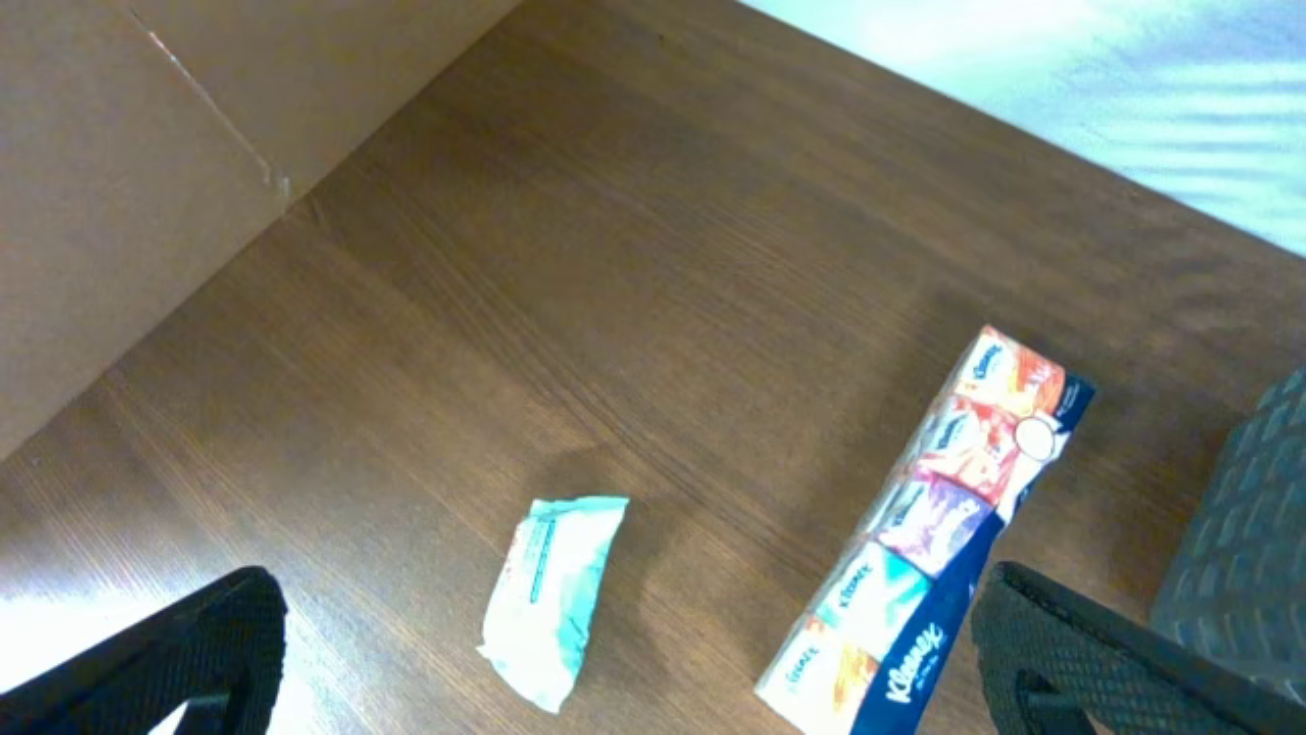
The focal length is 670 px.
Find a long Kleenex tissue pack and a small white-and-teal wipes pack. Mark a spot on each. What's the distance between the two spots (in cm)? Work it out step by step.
Long Kleenex tissue pack: at (849, 676), depth ≈ 34.7 cm
Small white-and-teal wipes pack: at (545, 591), depth ≈ 38.8 cm
Offset in the image plane ≈ 17.0 cm
Depth offset = 38.8 − 34.7 = 4.1 cm
Straight-line distance = √(offset in the image plane² + depth offset²) = √(17.0² + 4.1²) = 17.5 cm
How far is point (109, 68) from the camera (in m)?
0.417
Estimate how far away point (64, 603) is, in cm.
45.2
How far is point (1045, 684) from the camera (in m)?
0.068
